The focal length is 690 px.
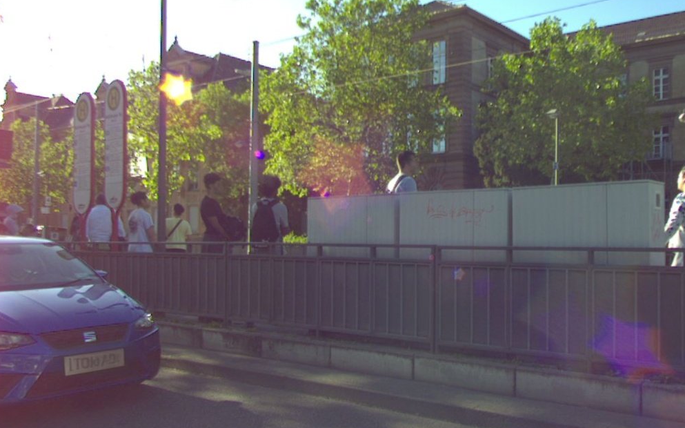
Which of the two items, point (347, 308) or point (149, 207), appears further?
point (149, 207)

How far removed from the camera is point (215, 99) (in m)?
54.6

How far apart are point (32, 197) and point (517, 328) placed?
183 ft

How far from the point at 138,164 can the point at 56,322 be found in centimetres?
5842

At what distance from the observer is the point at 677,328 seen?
4668 millimetres

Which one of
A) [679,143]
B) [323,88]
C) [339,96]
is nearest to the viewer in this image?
[339,96]

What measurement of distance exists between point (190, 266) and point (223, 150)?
147 ft

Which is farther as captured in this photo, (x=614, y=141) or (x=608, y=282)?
(x=614, y=141)

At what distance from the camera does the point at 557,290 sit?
5275 mm

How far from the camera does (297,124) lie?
36440mm

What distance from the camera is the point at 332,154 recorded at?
38.3m

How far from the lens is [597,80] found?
29.1 m

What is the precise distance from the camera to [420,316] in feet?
19.9

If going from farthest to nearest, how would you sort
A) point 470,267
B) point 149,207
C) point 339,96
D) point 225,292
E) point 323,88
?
1. point 323,88
2. point 339,96
3. point 149,207
4. point 225,292
5. point 470,267

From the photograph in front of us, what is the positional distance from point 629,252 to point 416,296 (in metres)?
1.91

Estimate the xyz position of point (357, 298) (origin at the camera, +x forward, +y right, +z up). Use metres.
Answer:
(6.62, 0.16, -0.79)

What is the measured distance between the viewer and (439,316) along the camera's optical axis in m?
5.94

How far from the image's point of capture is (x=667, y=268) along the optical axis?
4701mm

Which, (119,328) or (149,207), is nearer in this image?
(119,328)

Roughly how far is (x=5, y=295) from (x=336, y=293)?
115 inches

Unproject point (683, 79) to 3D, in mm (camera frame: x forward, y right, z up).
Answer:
(48322, 24684, 9508)

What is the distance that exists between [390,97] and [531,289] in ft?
115

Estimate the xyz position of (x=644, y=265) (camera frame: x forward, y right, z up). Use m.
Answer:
(4.85, 2.19, -0.36)
